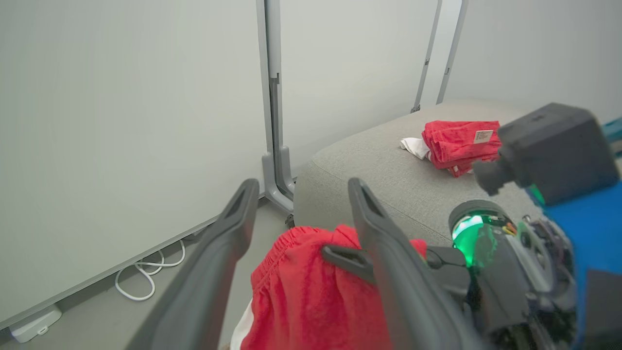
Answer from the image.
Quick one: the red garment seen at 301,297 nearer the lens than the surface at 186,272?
No
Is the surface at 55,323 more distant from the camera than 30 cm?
Yes
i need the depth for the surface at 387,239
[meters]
0.070 m, roughly.
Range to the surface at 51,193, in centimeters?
The surface at 51,193 sits about 47.4 cm away.
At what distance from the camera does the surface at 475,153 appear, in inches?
The camera is 16.6 in from the surface at 475,153.
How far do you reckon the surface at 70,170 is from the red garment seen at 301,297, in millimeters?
About 619 mm.
